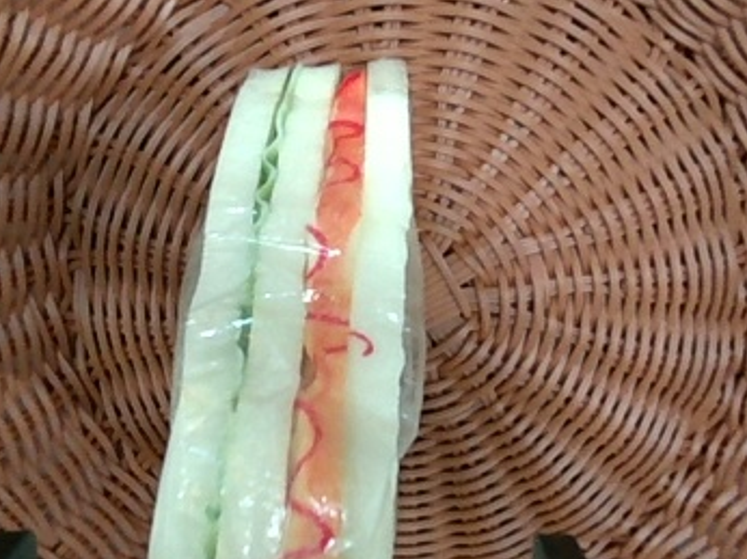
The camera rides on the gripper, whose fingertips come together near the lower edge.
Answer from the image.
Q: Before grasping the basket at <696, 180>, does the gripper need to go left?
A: nope
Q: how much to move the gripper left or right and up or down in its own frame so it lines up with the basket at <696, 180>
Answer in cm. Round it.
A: It's 12 centimeters right and 7 centimeters up in the gripper's frame.
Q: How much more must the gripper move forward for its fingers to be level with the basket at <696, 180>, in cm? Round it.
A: The basket at <696, 180>: 10 centimeters.
